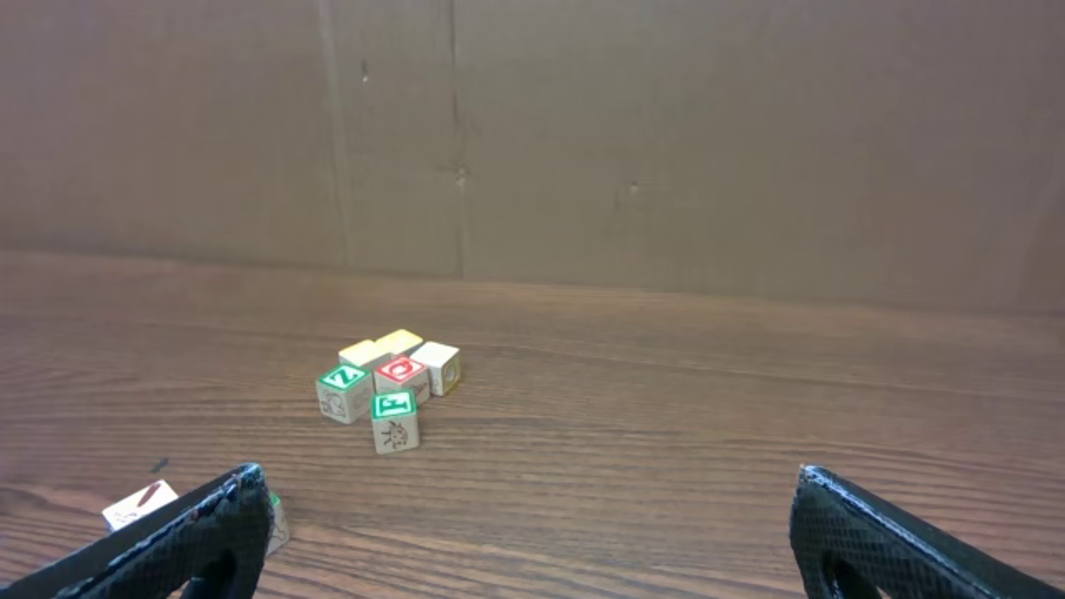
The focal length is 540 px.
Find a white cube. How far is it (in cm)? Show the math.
Location: (405, 373)
Edges: (377, 370), (430, 385)
Apparent size = √((430 − 377)² + (385 − 370)²) = 55 px
Physical size ≈ 4.3 cm
Depth = focal length × physical size / apparent size = 540 × 4.3 / 55 = 42.2 cm
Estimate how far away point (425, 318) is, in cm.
56.7
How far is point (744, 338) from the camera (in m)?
0.530
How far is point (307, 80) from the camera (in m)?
0.599
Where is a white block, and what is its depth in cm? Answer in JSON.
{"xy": [160, 490], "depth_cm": 30.3}
